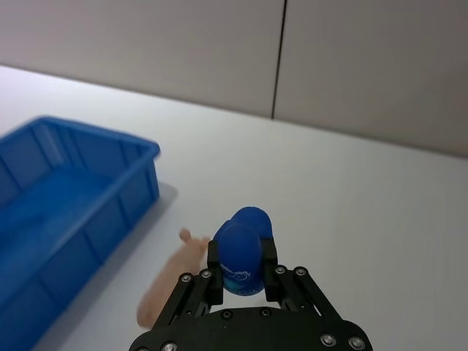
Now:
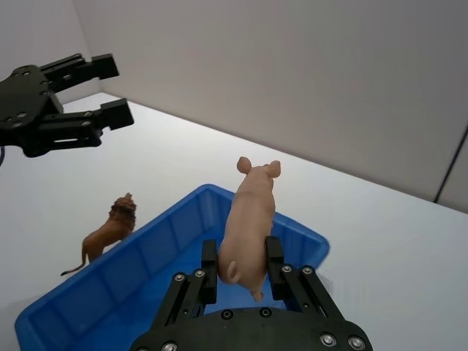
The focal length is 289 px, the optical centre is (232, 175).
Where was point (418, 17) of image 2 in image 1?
out of view
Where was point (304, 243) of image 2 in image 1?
[140, 152]
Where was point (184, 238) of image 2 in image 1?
[25, 176]
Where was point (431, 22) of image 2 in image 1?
out of view
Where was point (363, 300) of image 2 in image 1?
[205, 196]
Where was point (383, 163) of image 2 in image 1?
[228, 89]
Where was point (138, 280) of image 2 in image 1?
out of view
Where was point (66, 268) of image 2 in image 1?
out of view
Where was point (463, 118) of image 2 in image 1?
[275, 36]
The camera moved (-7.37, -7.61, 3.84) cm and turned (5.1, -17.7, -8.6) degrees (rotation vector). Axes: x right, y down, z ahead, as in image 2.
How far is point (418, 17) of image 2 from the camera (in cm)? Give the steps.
Match in image 1: out of view, so can't triangulate
Depth by eye ~ 34.2 cm
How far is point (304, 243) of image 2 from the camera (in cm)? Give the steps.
Match in image 1: (140, 152)
Lens distortion: small
Corrected for the turn = (140, 152) rotated by (-5.1, 17.7, 8.6) degrees = (234, 172)
Parallax in y = 172 - 243 = -71 px
Pixels from centre = 172 - 175 = -3 px
Depth = (focal length * move down - pixels from centre * move ahead) / parallax = (289 * (-7.61) - (-3) * 3.84) / (-71) = (-2199.29 - (-11.52)) / (-71) = -2187.77 / (-71) = 30.8 cm
